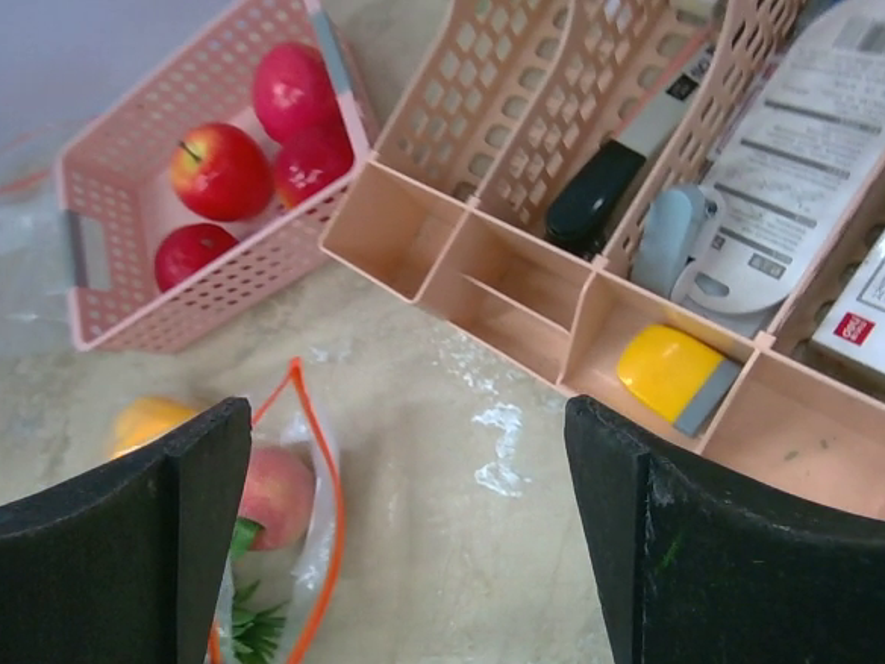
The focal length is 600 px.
<question>Which gripper side, right or left, should face the glossy red fruit located at (191, 246) for a sideways push, as the camera sees it?
[1] right
[2] left</question>
<answer>[2] left</answer>
<question>Which side should I shove the glossy red fruit located at (191, 246) from, right or left, so it slides out of the frame across the more distant side edge?
[1] right
[2] left</question>
<answer>[2] left</answer>
